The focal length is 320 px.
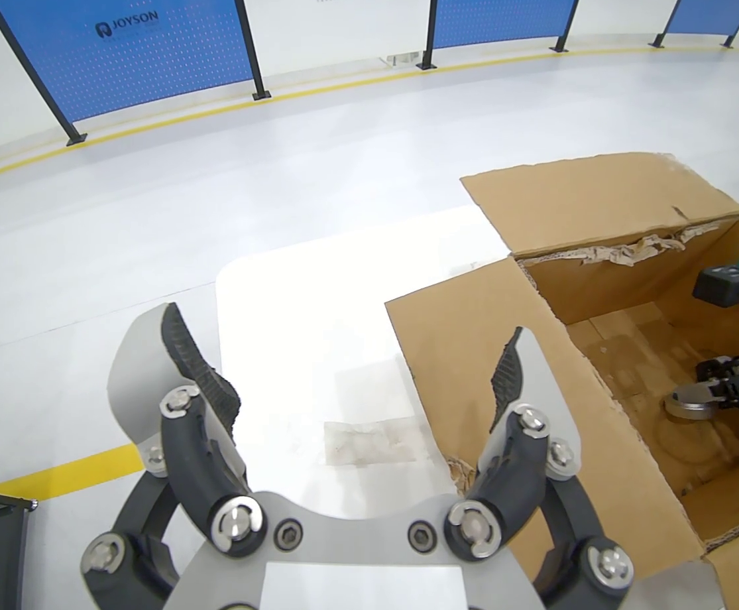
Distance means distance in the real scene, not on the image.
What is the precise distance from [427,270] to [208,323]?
0.98 meters

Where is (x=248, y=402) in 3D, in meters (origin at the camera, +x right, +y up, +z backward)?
(-0.142, -0.115, -0.363)

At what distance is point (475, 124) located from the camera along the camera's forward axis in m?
2.08

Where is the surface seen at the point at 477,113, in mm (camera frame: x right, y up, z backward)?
(731, 1298, -2183)

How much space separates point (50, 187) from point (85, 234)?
2.220 feet

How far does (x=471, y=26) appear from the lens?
2.58 metres

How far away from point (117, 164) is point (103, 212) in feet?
1.65

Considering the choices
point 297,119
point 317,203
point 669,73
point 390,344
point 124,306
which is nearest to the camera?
point 390,344

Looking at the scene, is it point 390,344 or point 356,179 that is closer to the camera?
point 390,344

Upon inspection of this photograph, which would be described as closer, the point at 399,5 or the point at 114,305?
the point at 114,305

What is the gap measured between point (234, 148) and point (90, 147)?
3.561ft

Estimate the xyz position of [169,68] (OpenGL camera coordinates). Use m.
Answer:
(-1.381, 1.641, -2.065)

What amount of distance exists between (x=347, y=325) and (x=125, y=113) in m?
2.83

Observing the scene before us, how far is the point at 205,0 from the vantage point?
6.156 feet

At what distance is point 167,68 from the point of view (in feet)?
6.76

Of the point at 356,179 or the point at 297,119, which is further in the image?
the point at 297,119

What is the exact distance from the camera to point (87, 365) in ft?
3.48

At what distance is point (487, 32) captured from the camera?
2.65 meters

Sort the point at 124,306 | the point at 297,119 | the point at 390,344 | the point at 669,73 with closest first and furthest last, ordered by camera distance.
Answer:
the point at 390,344
the point at 124,306
the point at 297,119
the point at 669,73

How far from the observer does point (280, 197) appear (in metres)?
1.64

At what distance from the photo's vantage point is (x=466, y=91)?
238.6 centimetres

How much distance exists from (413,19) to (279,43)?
1044mm

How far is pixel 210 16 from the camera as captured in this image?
1950mm
